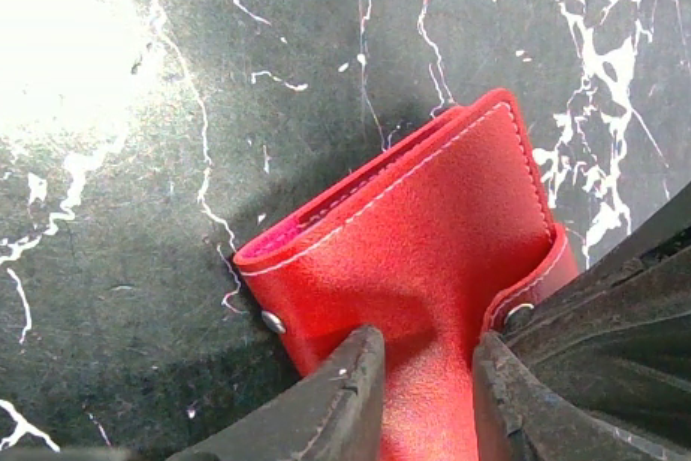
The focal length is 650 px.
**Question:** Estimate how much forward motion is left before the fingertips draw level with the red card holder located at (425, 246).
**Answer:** 19 millimetres

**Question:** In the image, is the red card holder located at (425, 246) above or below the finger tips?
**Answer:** above

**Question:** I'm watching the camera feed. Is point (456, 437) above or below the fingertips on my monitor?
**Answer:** below

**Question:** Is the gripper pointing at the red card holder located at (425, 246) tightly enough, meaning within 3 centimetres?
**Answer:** yep

